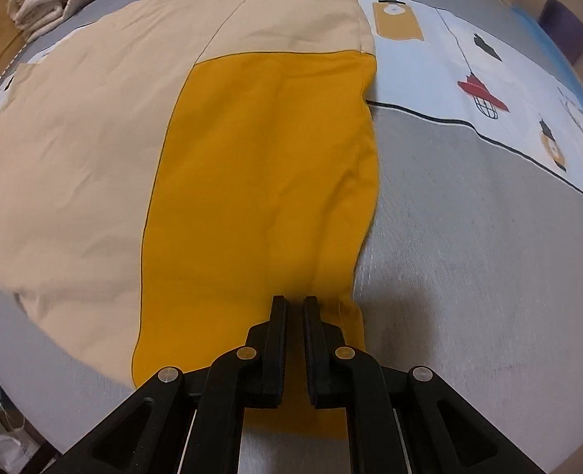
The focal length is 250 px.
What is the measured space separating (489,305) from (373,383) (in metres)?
0.150

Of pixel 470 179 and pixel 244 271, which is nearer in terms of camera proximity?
pixel 244 271

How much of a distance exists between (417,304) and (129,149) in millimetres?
237

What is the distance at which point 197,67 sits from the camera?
0.179 meters

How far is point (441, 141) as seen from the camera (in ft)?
0.575

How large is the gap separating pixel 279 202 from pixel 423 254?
0.099 metres

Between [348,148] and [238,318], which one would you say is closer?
[238,318]

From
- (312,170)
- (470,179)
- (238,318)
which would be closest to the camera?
(238,318)

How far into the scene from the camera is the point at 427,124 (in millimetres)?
179

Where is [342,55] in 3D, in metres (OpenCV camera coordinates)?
(0.043, -0.154, 0.174)

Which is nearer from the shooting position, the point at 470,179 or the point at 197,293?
the point at 197,293

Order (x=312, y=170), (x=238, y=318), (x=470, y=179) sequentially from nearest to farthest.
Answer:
(x=238, y=318), (x=312, y=170), (x=470, y=179)

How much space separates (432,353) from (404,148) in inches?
5.87

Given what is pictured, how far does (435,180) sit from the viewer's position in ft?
0.545

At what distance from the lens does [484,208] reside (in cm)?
16.2

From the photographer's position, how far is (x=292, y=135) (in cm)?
15.2

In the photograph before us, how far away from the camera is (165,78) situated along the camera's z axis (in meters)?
0.181

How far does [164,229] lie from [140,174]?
0.053 metres

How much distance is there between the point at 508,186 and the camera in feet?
0.548

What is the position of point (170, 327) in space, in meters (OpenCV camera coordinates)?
(-0.066, 0.049, 0.122)

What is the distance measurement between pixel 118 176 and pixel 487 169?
30.5cm

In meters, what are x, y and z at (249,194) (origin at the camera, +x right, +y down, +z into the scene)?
(-0.024, -0.024, 0.141)

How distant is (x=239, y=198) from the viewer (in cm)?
14.0
